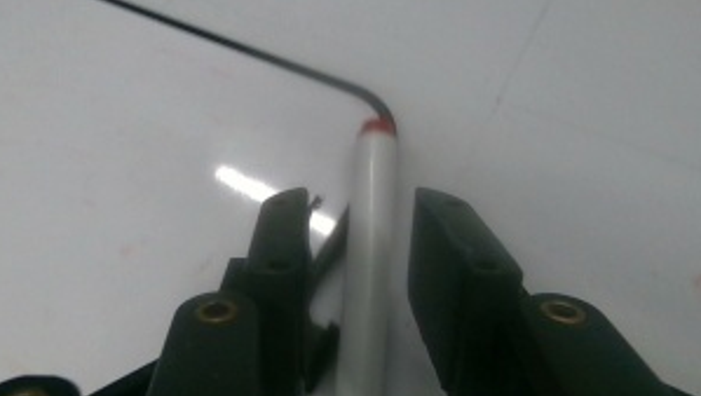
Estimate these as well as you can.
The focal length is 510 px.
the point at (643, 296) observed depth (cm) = 12.4
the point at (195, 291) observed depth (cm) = 12.4
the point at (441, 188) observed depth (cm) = 14.1
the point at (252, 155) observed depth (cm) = 14.4
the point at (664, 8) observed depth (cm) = 17.0
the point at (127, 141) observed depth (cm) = 14.8
